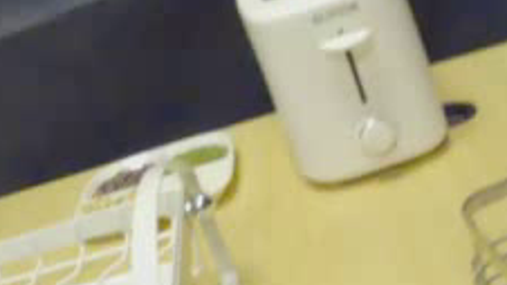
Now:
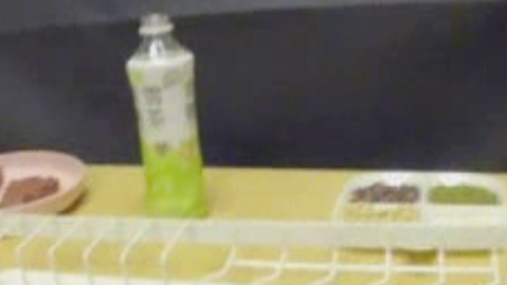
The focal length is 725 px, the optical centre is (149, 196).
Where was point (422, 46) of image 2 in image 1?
[136, 32]
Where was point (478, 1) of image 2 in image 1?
out of view
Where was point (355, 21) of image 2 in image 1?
[66, 29]
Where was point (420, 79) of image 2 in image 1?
[146, 63]
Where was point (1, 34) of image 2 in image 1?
out of view
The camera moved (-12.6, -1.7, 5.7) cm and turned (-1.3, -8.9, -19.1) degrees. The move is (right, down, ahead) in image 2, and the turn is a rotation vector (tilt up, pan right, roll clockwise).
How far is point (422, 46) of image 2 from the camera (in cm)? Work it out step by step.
In image 1: (136, 32)
Lens distortion: too large to triangulate
Depth by eye ≈ 78.3 cm
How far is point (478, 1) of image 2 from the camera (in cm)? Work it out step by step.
In image 1: out of view, so can't triangulate
Depth by eye ≈ 74.2 cm
